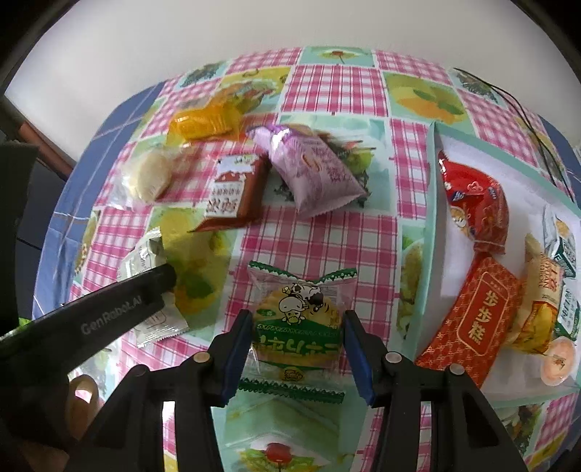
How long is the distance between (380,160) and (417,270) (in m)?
0.105

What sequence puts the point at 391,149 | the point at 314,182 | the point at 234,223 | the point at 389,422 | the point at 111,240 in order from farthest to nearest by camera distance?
the point at 111,240, the point at 391,149, the point at 234,223, the point at 314,182, the point at 389,422

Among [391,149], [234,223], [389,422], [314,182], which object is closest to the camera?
[389,422]

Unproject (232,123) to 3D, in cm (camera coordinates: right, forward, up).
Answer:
(-6.6, 20.2, 14.2)

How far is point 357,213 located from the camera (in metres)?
0.170

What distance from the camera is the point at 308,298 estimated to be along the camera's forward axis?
113 millimetres

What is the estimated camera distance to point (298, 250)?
0.554ft

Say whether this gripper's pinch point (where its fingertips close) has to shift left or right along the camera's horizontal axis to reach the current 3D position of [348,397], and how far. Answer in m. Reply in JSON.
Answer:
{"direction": "right", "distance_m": 0.037}

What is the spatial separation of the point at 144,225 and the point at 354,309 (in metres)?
0.226

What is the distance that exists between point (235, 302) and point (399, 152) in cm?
19.9

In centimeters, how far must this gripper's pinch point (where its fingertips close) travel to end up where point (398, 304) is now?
7.5

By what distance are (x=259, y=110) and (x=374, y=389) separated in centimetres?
28.0

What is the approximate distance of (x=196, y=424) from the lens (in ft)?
0.146

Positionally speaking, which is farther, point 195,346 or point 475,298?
point 195,346

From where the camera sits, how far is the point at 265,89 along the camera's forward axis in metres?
0.234

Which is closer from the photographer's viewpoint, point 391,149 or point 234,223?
point 234,223

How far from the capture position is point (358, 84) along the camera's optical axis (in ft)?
0.693

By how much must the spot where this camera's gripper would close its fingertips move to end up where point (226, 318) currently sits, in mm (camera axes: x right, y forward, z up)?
(-54, 32, -12)

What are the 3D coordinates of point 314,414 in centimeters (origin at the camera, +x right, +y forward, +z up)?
(1.4, 12.9, -11.3)

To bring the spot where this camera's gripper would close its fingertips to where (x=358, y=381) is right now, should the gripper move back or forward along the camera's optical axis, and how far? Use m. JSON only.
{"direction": "back", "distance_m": 0.049}

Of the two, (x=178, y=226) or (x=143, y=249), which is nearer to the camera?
(x=143, y=249)

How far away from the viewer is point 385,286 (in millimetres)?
151

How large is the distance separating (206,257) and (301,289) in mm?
103

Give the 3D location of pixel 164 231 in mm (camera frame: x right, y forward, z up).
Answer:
(-130, 197, 24)

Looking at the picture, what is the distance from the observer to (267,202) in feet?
0.608

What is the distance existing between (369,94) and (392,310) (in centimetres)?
23.8

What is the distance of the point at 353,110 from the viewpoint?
20.1cm
